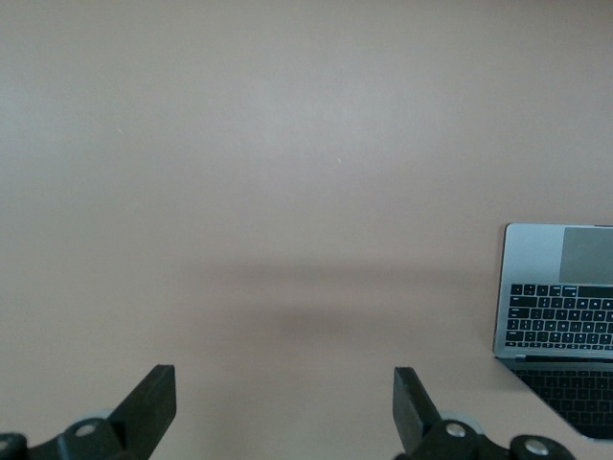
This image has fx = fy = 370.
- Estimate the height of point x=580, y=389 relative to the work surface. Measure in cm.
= 9.7
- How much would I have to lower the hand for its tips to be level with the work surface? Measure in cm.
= 39.7
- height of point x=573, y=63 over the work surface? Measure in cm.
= 0.0
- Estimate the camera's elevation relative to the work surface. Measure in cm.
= 55.0
